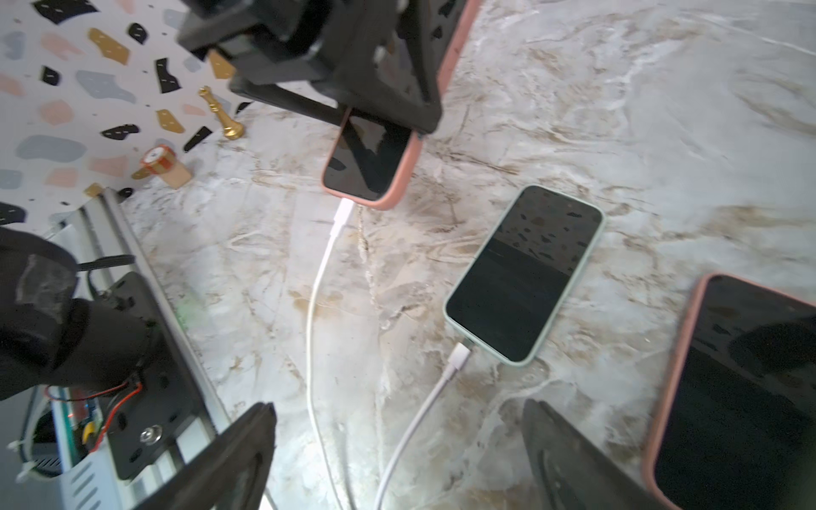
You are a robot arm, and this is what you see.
> What planar nudge makes the fingers point straight at the pink-cased phone seen at [395, 194] (cm)? Reply in plain English.
0 cm to the left and 5 cm up.
> Estimate the distance from the camera to the pink-cased phone seen at [395, 194]. In cm, please. Reply in plain English.
15 cm, roughly.
